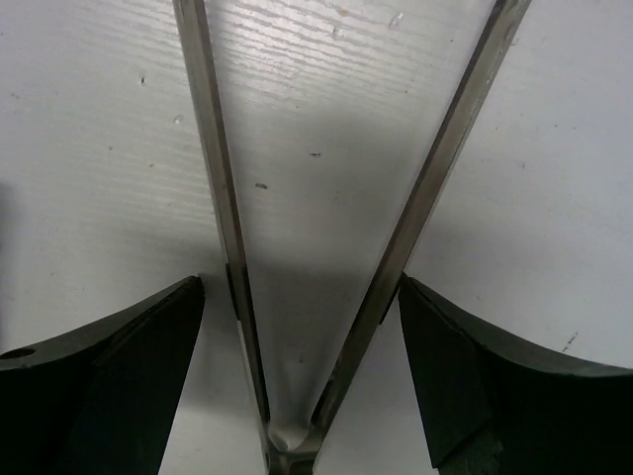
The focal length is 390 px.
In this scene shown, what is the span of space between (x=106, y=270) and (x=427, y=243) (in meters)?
0.121

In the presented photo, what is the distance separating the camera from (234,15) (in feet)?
0.389

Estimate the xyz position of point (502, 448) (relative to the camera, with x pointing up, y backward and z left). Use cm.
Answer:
(-3.7, -6.9, -3.4)

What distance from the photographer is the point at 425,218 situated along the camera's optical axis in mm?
141

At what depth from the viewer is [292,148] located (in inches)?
5.21

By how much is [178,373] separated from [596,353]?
16.9 centimetres

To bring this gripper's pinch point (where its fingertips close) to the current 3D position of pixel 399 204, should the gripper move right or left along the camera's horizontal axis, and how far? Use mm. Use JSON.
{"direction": "right", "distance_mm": 36}

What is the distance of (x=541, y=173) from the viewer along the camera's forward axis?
0.450ft

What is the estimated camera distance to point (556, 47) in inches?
4.87

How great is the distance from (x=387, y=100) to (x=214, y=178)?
64mm

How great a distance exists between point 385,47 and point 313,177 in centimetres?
4.7

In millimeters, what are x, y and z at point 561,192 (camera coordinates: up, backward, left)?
(19, -140, -89)

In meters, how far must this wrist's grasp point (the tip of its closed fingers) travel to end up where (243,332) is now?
0.030

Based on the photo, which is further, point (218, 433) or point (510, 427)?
point (218, 433)

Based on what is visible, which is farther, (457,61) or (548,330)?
(548,330)

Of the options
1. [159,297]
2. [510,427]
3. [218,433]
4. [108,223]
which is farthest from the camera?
[218,433]

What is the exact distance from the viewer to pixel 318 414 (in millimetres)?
169

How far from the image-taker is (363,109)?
12.9cm

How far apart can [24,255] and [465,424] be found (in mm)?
157

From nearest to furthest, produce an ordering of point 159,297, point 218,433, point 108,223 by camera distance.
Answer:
point 159,297
point 108,223
point 218,433

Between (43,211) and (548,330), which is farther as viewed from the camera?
(548,330)

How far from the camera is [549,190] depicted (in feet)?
0.457

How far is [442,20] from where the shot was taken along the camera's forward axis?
4.74 inches

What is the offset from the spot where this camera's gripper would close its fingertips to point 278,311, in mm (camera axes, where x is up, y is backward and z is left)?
(-10, -3, 9)

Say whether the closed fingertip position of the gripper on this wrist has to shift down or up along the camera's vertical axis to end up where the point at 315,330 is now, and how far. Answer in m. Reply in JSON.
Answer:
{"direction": "down", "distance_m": 0.018}

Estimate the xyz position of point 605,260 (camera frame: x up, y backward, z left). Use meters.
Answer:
(-0.007, -0.150, -0.113)

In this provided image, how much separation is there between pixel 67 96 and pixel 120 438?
10.6cm
